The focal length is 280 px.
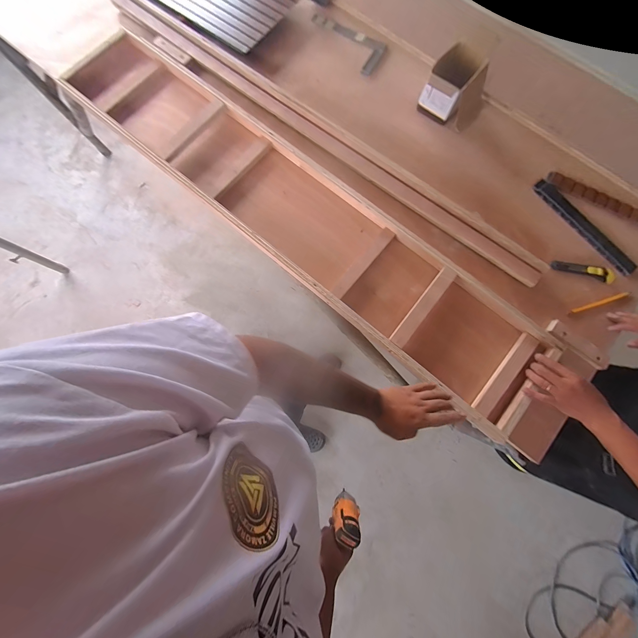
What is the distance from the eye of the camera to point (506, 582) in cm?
131.8

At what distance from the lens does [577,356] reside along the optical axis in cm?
60.2

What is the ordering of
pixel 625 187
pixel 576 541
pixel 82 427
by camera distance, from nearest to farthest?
pixel 82 427
pixel 625 187
pixel 576 541

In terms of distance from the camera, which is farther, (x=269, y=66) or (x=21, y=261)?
(x=21, y=261)

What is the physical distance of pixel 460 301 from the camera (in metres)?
0.682

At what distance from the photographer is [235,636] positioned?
167 millimetres

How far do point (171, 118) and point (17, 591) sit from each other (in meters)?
0.963

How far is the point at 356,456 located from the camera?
1428 mm

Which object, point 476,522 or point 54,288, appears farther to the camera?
point 54,288

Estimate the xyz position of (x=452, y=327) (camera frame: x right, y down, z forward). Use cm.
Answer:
(32.5, 2.1, 67.9)

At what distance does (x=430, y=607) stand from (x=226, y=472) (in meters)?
1.777

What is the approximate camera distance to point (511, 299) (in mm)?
687

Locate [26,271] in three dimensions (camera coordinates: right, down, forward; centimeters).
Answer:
(-165.6, -27.0, 157.3)

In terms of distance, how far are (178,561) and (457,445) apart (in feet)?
4.879

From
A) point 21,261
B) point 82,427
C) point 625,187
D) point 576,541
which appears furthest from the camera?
point 21,261

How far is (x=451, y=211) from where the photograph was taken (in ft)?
2.253

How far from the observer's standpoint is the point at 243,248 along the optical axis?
162.5 cm

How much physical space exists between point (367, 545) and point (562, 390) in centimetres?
122.8

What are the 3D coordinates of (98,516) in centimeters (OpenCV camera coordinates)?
(-10.3, 9.2, 12.9)

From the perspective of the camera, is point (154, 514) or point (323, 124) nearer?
point (154, 514)

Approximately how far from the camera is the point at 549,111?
0.802 m

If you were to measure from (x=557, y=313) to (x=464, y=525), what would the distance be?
1.236 metres

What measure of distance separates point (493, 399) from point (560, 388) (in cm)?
12.4
